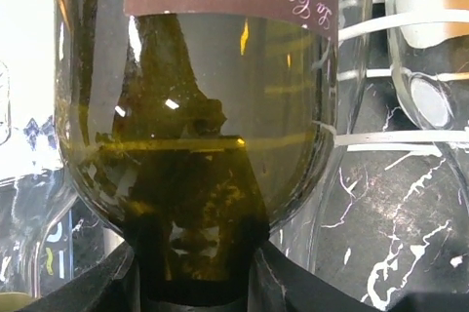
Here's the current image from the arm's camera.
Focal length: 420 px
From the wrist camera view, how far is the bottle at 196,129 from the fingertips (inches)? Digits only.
2.7
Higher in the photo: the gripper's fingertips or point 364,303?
the gripper's fingertips
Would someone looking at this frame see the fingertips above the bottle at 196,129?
no
